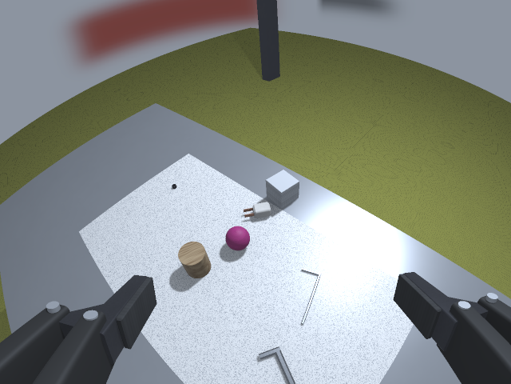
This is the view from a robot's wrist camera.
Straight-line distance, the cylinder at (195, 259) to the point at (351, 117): 217.2cm.
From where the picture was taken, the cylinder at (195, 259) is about 37.4cm away.
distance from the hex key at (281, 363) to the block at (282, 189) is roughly 28.1cm
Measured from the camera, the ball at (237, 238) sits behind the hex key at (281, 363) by 11.2cm.
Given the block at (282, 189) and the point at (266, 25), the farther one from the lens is the point at (266, 25).
